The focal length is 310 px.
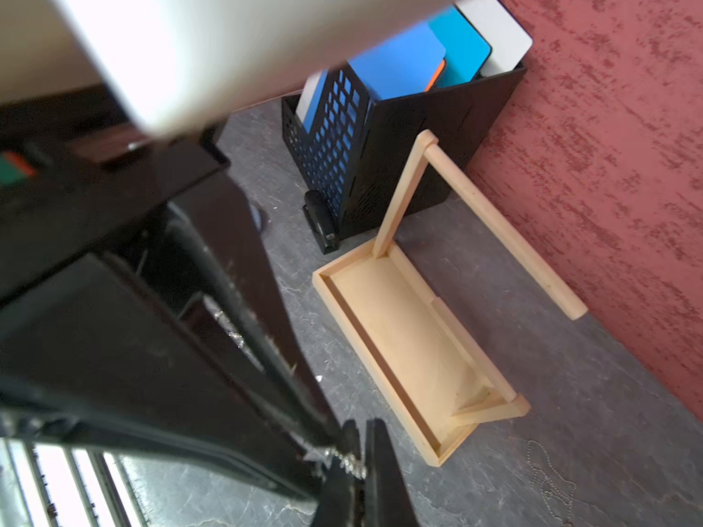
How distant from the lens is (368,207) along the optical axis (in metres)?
0.512

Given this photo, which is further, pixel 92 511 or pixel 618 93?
pixel 618 93

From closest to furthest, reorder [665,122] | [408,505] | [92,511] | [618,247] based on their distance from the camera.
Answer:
1. [408,505]
2. [92,511]
3. [665,122]
4. [618,247]

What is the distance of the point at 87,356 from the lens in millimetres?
52

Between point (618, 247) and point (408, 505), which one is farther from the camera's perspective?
point (618, 247)

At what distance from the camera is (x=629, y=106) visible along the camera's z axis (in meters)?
0.408

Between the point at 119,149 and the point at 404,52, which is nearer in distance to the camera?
the point at 119,149

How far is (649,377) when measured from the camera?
541mm

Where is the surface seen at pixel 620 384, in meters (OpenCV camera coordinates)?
(0.469, 0.197, 0.526)

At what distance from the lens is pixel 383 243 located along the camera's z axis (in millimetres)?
519

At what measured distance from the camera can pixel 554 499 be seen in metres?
0.432

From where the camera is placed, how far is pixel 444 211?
2.093 ft

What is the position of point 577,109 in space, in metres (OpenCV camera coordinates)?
(0.343, -0.218, 0.457)

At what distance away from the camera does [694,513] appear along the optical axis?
45.2cm

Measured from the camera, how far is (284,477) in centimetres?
8.1

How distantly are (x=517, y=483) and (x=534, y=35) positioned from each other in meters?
0.614

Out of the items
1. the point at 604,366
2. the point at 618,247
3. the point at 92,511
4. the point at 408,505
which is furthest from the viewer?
the point at 604,366

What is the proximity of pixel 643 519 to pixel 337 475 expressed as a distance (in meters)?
0.639

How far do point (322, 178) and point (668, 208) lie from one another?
512 millimetres

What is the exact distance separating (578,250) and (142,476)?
73.1cm

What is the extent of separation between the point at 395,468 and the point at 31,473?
492 mm

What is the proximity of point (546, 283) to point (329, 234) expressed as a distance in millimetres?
326

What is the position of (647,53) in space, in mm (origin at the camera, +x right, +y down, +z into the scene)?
(370, -243, 371)
